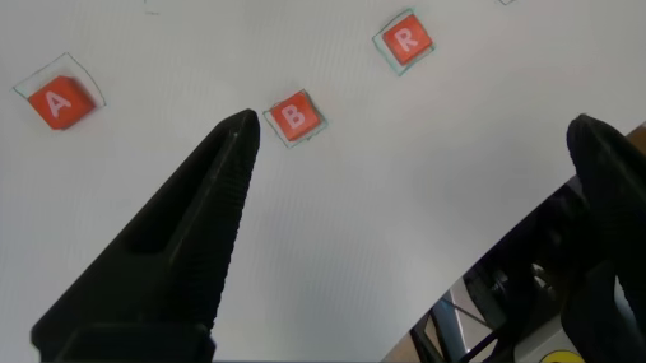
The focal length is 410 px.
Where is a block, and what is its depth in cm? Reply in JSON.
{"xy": [61, 102], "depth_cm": 30.5}
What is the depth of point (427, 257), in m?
0.35
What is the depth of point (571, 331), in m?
0.34
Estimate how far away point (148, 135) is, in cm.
32.6
